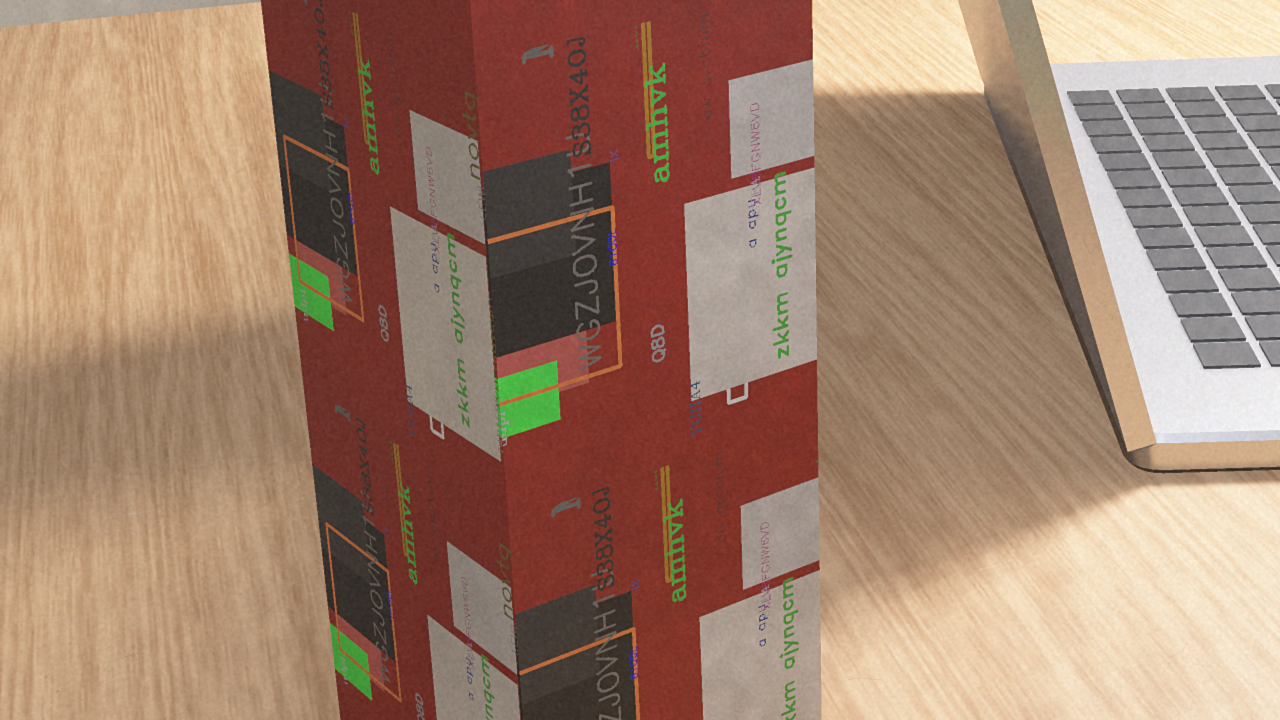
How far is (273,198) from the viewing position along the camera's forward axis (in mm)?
862

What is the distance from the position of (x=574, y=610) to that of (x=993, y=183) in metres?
0.474

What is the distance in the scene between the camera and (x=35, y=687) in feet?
1.802

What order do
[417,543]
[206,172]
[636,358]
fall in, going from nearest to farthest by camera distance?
[636,358] → [417,543] → [206,172]

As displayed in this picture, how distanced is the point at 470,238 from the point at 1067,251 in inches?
11.02

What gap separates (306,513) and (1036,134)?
0.716 ft

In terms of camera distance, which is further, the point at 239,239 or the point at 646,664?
the point at 239,239

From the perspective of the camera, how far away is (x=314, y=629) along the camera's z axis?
1.866 feet

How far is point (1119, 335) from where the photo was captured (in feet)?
1.995

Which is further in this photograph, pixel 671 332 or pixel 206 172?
pixel 206 172

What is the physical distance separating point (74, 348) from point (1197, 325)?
13.75 inches

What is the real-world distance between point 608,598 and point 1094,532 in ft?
0.742

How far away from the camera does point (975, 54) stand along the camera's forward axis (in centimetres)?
91.4

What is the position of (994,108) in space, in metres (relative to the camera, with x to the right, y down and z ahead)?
(0.135, -0.096, 0.880)

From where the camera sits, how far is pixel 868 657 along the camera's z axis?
54.6cm

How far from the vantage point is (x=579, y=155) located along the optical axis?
0.374m

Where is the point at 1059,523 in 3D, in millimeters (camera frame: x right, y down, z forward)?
(109, 43, 603)

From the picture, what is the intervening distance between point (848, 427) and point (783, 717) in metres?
0.226

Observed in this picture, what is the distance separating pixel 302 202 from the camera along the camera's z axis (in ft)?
1.393

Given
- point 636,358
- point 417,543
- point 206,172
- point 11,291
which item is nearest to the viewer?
point 636,358

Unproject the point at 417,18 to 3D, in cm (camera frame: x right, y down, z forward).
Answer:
(-3.5, -5.4, 36.9)

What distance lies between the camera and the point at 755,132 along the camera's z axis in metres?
0.394

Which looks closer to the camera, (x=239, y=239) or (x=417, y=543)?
(x=417, y=543)
